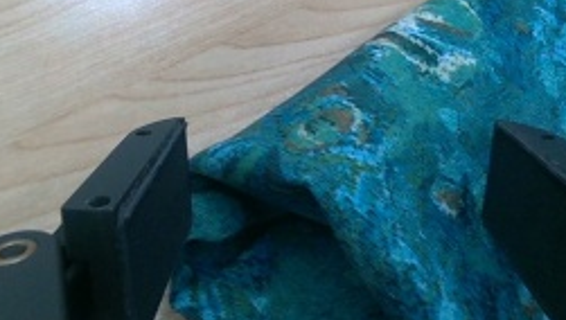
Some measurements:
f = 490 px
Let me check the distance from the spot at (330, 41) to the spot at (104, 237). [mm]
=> That's roughly 104 mm.
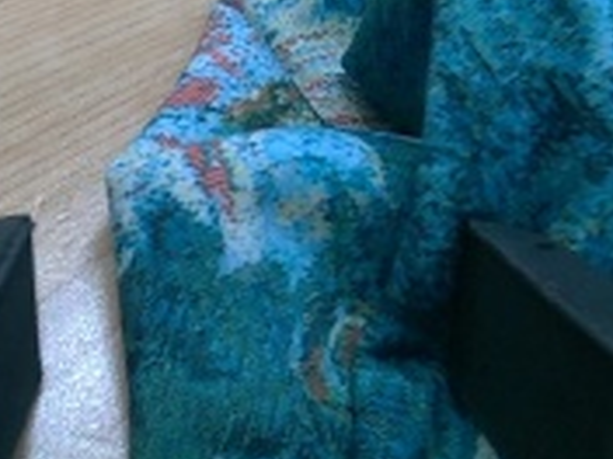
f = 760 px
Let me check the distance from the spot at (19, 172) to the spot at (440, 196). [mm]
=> That's roughly 67 mm.
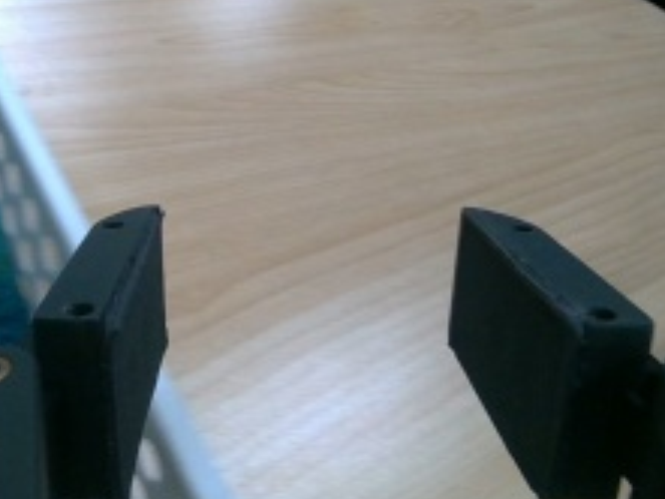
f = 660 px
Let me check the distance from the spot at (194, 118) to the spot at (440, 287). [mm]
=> That's roughly 136 mm.
